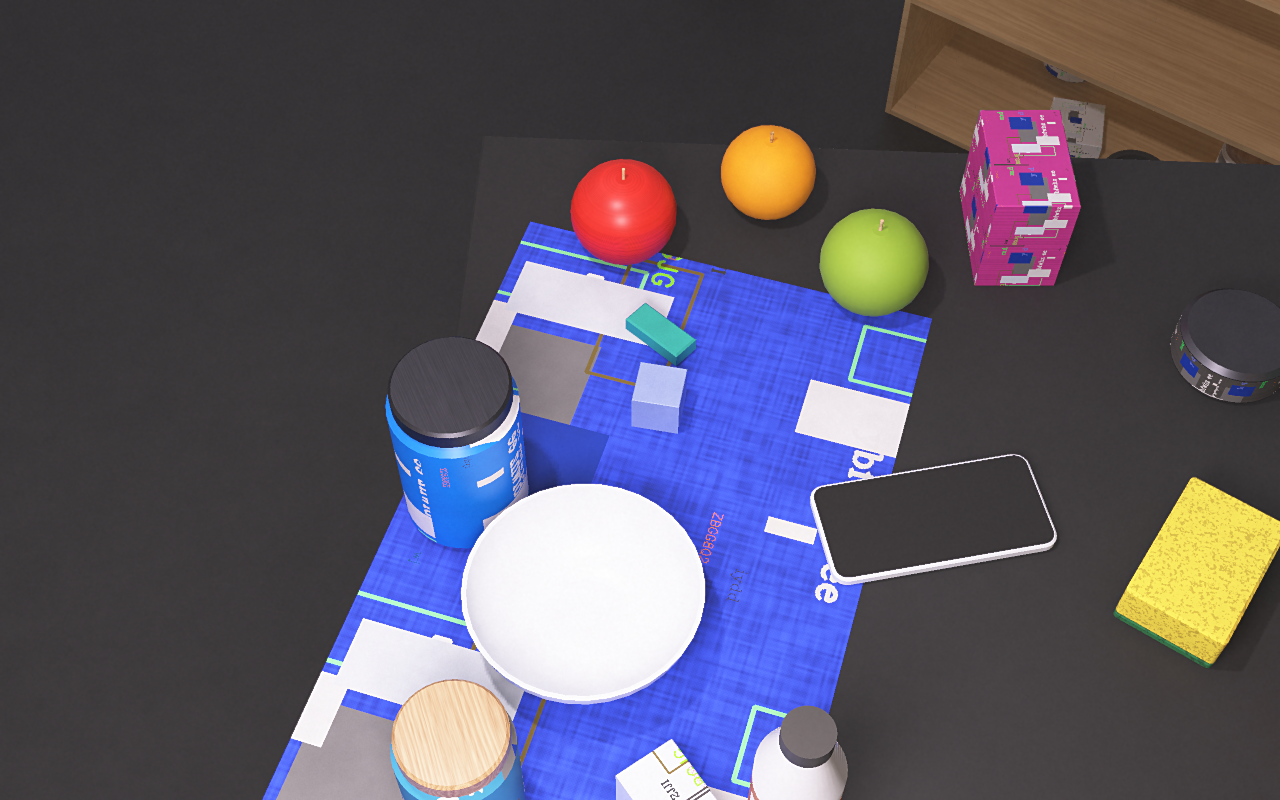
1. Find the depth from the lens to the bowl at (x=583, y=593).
106.4 cm.
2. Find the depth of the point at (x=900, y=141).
228.6 cm.
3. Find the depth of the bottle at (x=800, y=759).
83.6 cm.
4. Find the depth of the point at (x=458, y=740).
89.2 cm.
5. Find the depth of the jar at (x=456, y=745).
89.1 cm.
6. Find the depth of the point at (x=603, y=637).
104.5 cm.
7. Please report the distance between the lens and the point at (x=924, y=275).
116.8 cm.
